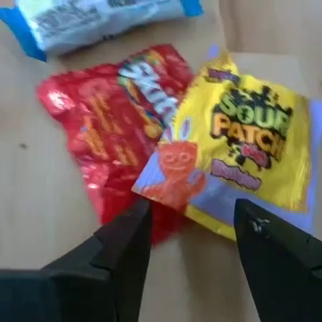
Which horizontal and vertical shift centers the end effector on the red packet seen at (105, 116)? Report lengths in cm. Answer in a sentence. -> Shift it 3.6 cm to the left and 3.3 cm up.
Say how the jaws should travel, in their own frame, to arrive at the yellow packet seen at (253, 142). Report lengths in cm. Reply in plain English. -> 2.5 cm to the right, 2.2 cm up and 2.3 cm forward, relative to the hand.
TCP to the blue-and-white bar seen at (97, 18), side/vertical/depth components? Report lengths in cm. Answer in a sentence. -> Go 4.3 cm to the left, 7.3 cm up and 4.9 cm forward.
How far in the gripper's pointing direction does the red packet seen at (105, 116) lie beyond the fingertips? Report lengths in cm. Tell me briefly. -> Approx. 2.2 cm.
